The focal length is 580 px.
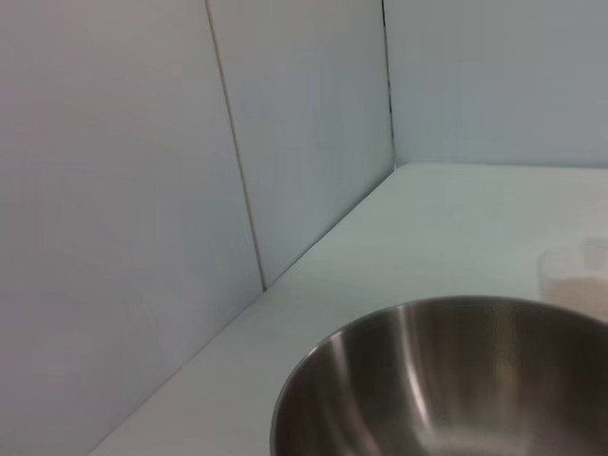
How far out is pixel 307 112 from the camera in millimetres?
657

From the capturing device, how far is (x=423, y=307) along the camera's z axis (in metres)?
0.391

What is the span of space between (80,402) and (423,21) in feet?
2.133

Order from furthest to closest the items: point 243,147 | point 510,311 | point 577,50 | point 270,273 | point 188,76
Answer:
point 577,50, point 270,273, point 243,147, point 188,76, point 510,311

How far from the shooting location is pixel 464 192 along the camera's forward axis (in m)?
0.770

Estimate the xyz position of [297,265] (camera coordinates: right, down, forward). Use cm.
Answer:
(0.0, 4.0, 65.8)

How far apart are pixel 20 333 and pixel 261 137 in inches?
11.70

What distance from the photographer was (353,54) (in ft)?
2.454

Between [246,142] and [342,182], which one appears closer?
[246,142]

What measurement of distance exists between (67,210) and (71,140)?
0.048 metres

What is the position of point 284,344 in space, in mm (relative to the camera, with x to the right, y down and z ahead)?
(-12, 104, 528)

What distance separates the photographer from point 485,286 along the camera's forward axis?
1.849 feet

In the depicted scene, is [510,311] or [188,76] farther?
[188,76]

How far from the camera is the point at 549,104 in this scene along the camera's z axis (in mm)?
770

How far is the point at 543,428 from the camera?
0.369 meters

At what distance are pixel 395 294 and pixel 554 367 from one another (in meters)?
0.219

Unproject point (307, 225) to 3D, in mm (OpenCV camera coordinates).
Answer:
(11, -6, 683)

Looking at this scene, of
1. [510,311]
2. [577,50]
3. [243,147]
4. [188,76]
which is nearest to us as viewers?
[510,311]

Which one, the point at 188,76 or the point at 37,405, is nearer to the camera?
the point at 37,405

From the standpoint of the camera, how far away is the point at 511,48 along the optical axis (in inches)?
30.03

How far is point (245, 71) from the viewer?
1.802ft

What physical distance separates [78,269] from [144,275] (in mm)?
64

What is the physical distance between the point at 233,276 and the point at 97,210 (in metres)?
0.181
